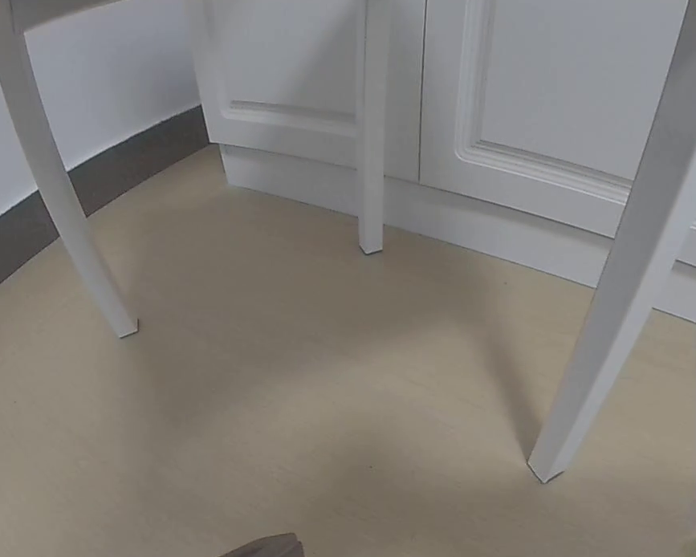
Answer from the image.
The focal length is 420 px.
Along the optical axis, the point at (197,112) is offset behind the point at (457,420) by 0.569 m.
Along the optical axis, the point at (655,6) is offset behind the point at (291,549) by 0.186 m.
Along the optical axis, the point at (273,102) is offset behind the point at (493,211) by 0.100 m.
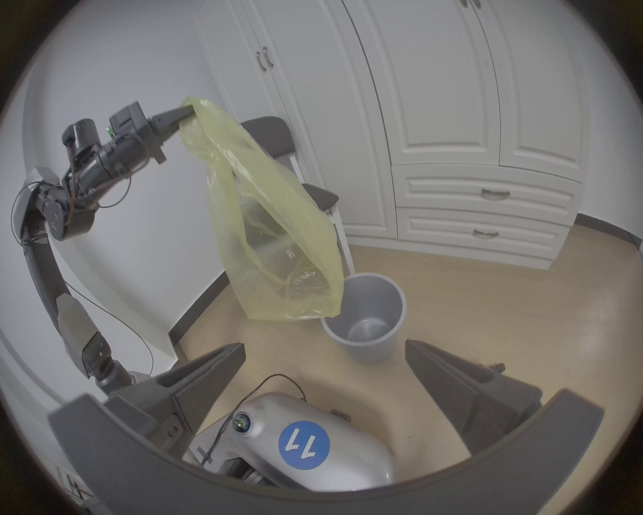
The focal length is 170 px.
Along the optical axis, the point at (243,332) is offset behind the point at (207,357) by 0.726 m.
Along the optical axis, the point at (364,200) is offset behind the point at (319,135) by 0.126 m.
